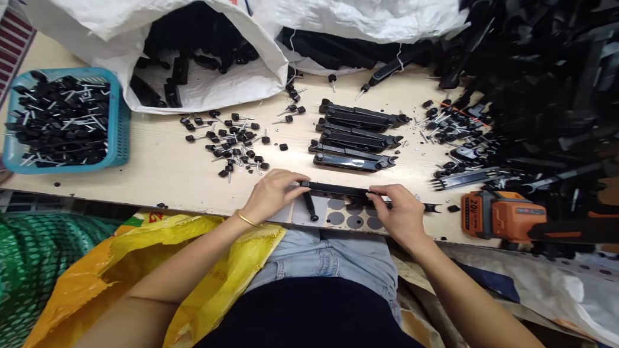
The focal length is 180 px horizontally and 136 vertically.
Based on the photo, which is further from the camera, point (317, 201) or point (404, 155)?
point (404, 155)

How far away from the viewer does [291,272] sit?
0.296m

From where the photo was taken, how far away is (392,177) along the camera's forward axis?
38.6cm

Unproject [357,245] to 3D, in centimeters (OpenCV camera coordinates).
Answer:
(11.0, 21.8, 41.1)

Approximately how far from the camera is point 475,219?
1.137ft

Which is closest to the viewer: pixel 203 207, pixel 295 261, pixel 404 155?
pixel 295 261

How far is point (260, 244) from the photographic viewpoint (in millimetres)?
353

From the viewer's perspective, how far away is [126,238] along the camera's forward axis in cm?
30.7

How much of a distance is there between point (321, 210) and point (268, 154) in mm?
185

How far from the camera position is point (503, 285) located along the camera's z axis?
51.4 cm

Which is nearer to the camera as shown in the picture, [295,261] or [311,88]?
[295,261]

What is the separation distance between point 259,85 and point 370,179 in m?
0.326

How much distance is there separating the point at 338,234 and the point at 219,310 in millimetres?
295

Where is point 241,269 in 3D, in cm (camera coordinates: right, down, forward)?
(-12.8, 23.9, 32.1)

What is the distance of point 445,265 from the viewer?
0.247 meters

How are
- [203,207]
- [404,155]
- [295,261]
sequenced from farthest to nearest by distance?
[404,155], [203,207], [295,261]

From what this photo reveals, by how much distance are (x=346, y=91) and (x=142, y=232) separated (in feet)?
1.781

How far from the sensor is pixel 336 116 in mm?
378

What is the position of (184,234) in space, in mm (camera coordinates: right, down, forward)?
(-246, 157, 339)

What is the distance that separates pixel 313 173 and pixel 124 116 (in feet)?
1.309

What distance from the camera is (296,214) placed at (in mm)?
356

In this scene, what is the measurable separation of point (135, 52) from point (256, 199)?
1.215 ft
